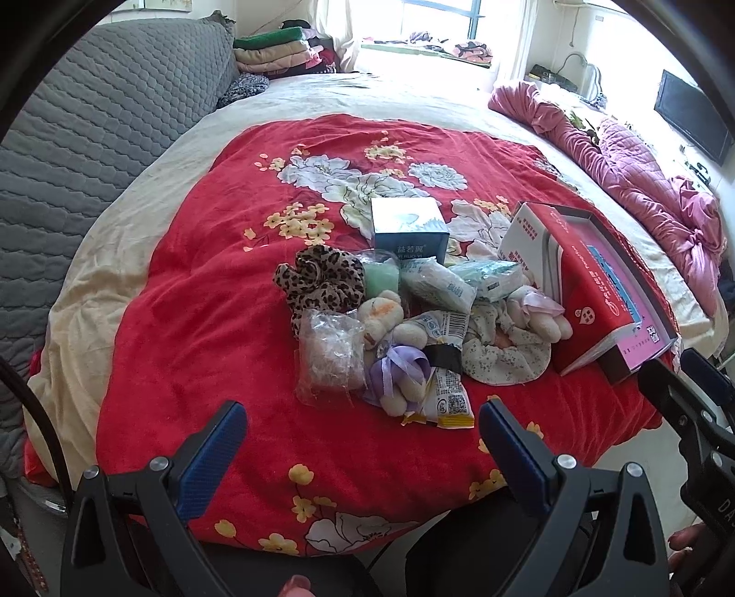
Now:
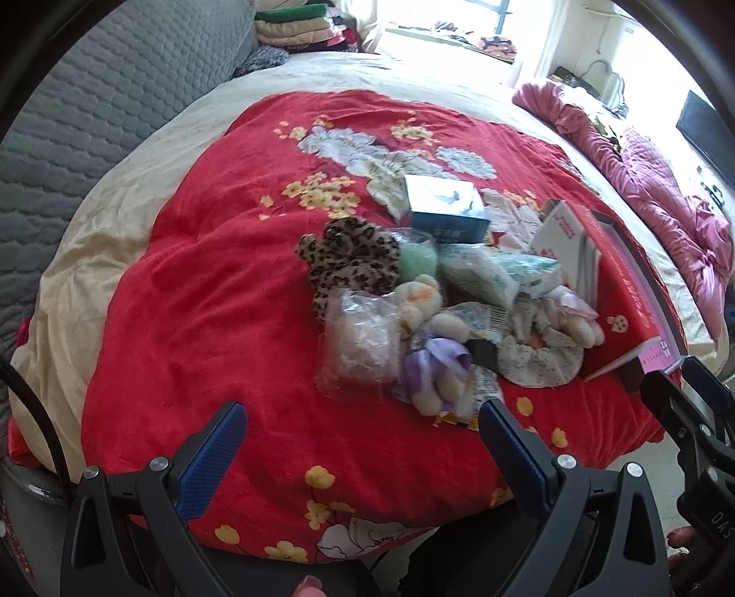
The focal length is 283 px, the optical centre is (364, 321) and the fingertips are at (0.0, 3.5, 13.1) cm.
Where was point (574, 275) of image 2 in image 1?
[540, 273]
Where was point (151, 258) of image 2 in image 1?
[150, 292]
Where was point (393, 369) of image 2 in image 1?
[359, 376]
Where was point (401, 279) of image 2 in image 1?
[366, 297]
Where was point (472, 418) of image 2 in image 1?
[439, 417]
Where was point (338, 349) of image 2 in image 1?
[309, 362]
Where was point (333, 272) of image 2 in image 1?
[305, 295]
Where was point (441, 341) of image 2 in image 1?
[400, 349]
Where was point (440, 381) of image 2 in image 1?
[402, 384]
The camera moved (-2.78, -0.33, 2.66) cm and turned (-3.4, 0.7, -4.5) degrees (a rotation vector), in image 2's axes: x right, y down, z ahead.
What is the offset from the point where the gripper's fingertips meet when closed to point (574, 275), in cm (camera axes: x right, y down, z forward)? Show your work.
In image 1: (540, 273)
Lens distortion: too large to triangulate
Depth by eye ~ 23.1 cm
Right of the camera ~ 21.8 cm
Down from the camera ~ -4.8 cm
From the fingertips = (right, down, depth) - fingertips = (21.8, -4.8, 23.1) - (0.0, 3.5, 13.1) = (21.8, -8.3, 10.0) cm
Is that point where the fingertips would close? no
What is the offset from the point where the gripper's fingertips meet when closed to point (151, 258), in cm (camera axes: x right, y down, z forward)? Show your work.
In image 1: (150, 292)
Lens distortion: too large to triangulate
Depth by eye ~ 22.7 cm
Right of the camera ~ -22.2 cm
Down from the camera ~ -6.6 cm
From the fingertips = (right, down, depth) - fingertips = (-22.2, -6.6, 22.7) - (0.0, 3.5, 13.1) = (-22.2, -10.1, 9.6) cm
Is that point where the fingertips would close? no
